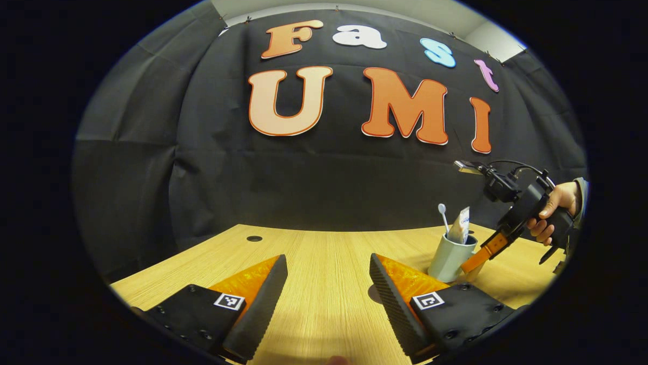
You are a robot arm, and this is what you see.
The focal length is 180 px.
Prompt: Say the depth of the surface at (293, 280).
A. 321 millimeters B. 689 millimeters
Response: A. 321 millimeters

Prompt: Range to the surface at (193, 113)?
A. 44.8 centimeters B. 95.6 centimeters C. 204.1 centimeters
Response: A. 44.8 centimeters

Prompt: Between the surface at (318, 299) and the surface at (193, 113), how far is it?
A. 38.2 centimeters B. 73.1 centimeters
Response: B. 73.1 centimeters

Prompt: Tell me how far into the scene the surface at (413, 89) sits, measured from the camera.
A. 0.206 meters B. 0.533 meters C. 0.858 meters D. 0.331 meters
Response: B. 0.533 meters

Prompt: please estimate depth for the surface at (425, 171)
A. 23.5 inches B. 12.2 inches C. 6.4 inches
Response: A. 23.5 inches

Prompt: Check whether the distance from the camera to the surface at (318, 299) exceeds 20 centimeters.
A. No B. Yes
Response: B. Yes

